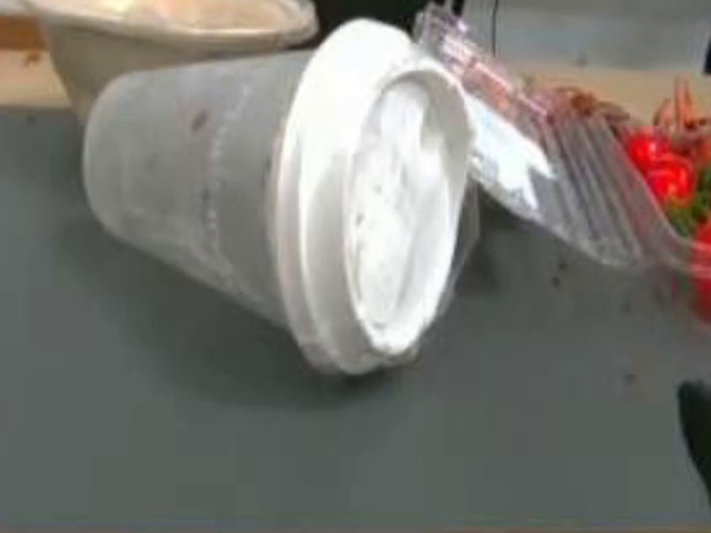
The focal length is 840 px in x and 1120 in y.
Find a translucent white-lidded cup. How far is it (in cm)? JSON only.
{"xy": [299, 181], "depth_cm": 24.6}
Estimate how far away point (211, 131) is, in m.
0.282
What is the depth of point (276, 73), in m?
0.273
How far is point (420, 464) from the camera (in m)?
0.265
